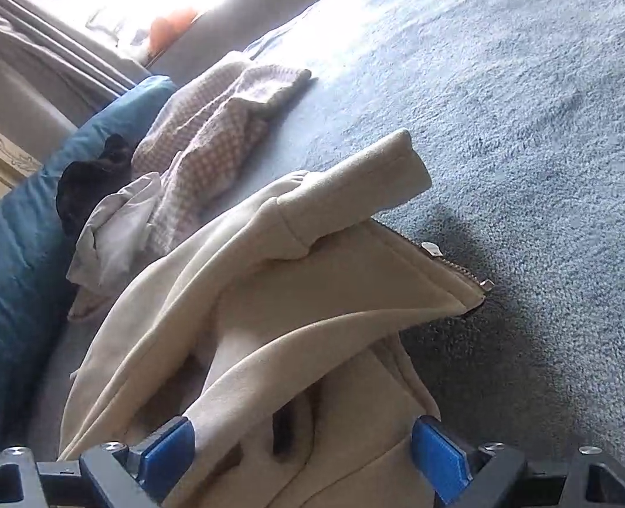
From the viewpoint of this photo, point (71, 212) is 58 centimetres away.
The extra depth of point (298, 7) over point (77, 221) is 83 centimetres.
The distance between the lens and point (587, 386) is 14 centimetres.
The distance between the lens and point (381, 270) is 16 centimetres.
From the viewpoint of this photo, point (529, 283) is 19 centimetres away.
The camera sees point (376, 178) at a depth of 16 centimetres.
